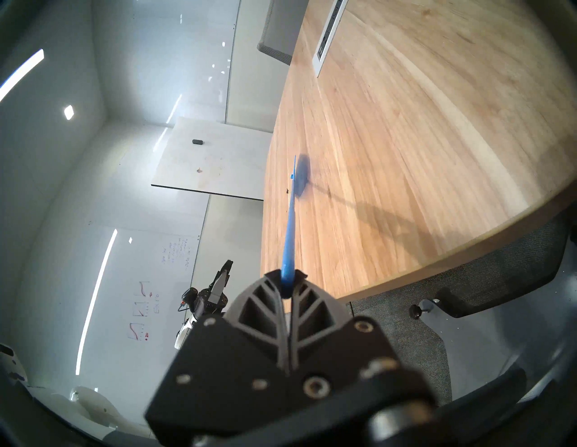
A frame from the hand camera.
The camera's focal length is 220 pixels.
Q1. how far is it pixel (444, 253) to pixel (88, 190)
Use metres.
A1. 3.200 metres

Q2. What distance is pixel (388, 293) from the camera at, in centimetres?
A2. 119.3 centimetres

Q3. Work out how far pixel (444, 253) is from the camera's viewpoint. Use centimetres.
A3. 14.2 centimetres

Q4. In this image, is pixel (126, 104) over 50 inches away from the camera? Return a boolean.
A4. True

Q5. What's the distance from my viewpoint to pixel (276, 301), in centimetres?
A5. 10.0 centimetres

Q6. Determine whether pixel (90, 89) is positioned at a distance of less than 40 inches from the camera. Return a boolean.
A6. False

